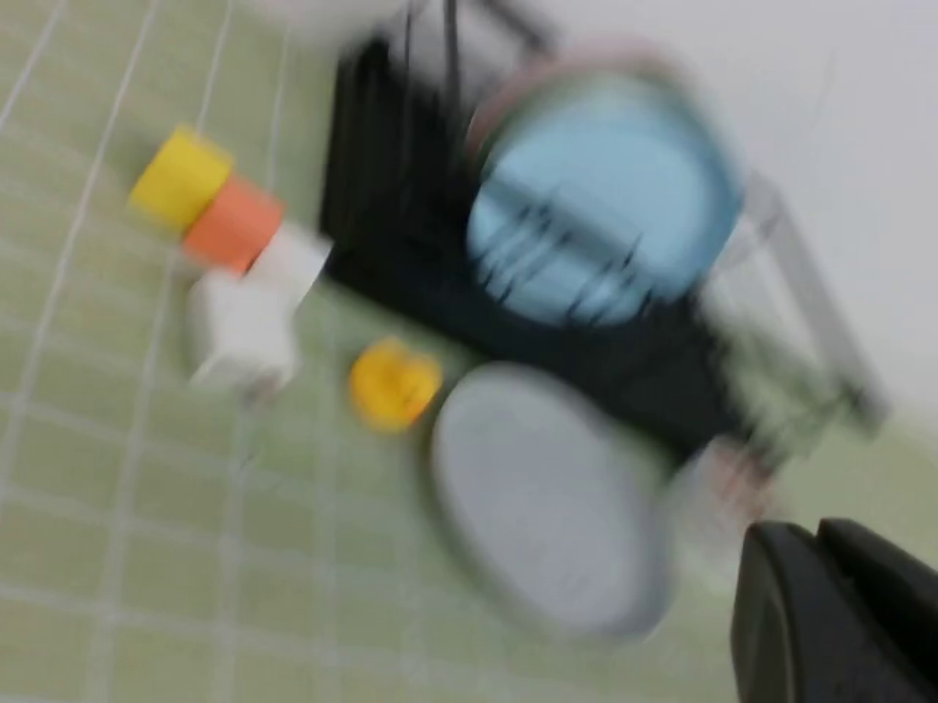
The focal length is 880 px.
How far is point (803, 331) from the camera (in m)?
0.99
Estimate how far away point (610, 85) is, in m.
0.57
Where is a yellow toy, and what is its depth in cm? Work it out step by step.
Position in the image: (396, 381)
Edges: (355, 364), (425, 408)
Apparent span = sqrt((425 - 355)^2 + (408 - 364)^2) = 83 px
Physical span ≈ 4.7 cm
Depth = focal length * physical span / apparent span = 880 * 4.7 / 83 = 49.8 cm
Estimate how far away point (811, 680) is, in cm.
7.6
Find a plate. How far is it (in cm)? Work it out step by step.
Position in the image: (551, 516)
Edges: (444, 406), (662, 614)
Apparent span = sqrt((662 - 444)^2 + (614 - 406)^2) = 301 px
Physical span ≈ 19.1 cm
Depth = focal length * physical span / apparent span = 880 * 19.1 / 301 = 55.8 cm
